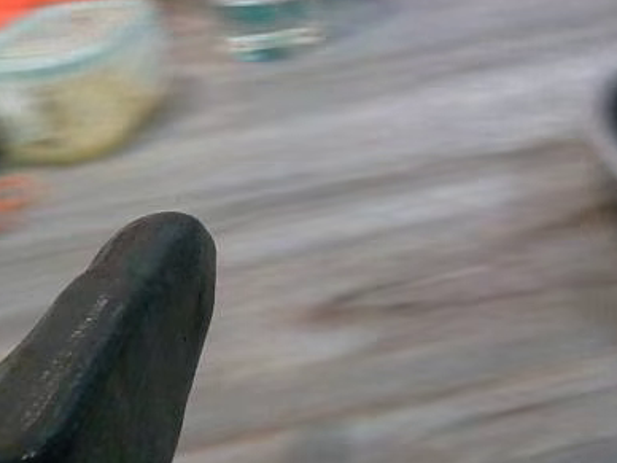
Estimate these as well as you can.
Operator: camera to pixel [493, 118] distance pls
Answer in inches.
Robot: Roughly 9.5 inches from the viewpoint.
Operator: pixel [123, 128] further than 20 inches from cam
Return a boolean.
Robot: false
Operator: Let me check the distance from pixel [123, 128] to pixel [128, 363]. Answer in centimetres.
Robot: I get 21.2 centimetres.
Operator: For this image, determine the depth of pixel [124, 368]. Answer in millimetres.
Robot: Close to 70 millimetres.
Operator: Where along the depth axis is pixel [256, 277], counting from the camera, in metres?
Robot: It's 0.184 metres away.
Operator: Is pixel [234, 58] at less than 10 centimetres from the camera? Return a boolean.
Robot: false
